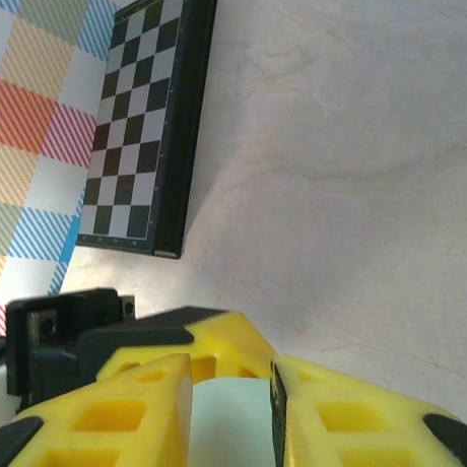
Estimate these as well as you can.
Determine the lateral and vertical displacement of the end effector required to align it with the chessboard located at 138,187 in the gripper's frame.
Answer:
left 109 mm, down 102 mm
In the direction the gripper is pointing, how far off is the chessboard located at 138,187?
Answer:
390 mm
